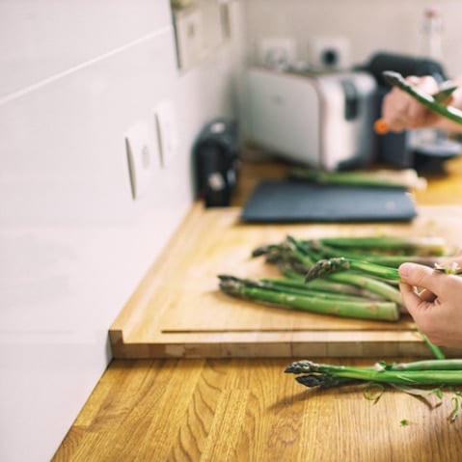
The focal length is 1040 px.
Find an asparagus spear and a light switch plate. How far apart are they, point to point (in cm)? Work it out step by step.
Asparagus spear: pixel (394, 274), depth ≈ 97.0 cm
Light switch plate: pixel (141, 157), depth ≈ 117.8 cm
Gap across the image ≈ 30.7 cm
Depth gap = 117.8 − 97.0 = 20.8 cm
Straight-line distance = √(gap across the image² + depth gap²) = √(30.7² + 20.8²) = 37.1 cm
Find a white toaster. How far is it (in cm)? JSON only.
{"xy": [311, 116], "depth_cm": 160.2}
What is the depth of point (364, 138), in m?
1.664
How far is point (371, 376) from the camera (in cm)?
101.5
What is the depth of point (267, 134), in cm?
171.4
